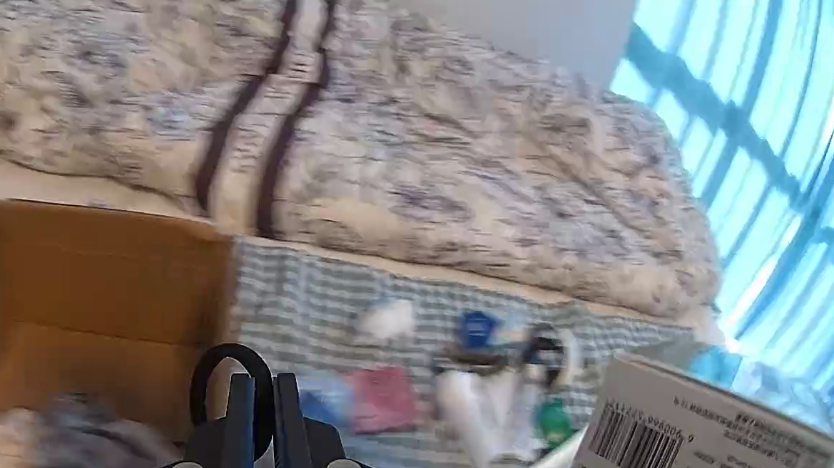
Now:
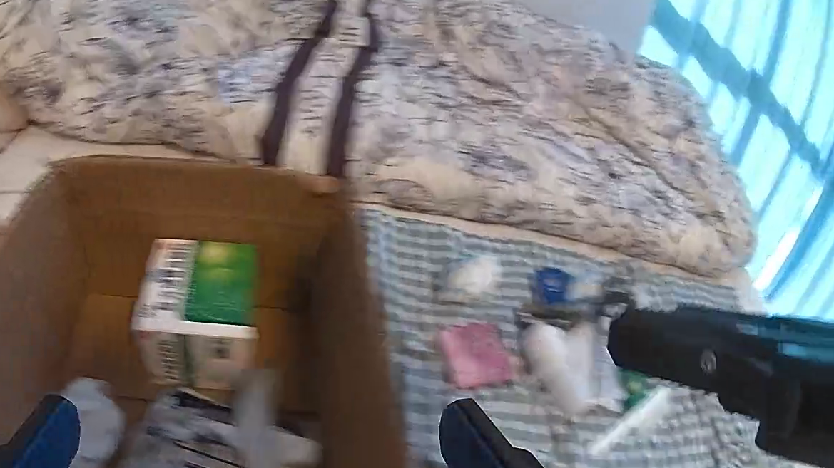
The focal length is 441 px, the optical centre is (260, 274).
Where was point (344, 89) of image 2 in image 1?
[284, 126]
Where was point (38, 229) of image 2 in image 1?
out of view
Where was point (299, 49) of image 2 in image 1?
[245, 86]
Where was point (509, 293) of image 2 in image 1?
[429, 337]
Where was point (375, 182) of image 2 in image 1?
[302, 222]
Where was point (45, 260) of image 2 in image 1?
out of view
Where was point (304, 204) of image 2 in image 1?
[193, 249]
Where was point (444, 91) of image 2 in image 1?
[391, 128]
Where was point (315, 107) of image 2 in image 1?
[250, 145]
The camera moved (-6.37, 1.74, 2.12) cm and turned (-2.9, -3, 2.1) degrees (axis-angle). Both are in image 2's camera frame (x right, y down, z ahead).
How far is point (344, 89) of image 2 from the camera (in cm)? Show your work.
Match in image 1: (284, 126)
Lens distortion: too large to triangulate
Estimated depth ~ 58.5 cm
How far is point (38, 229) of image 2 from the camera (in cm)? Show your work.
Match in image 1: out of view, so can't triangulate
Estimated depth ~ 27.0 cm
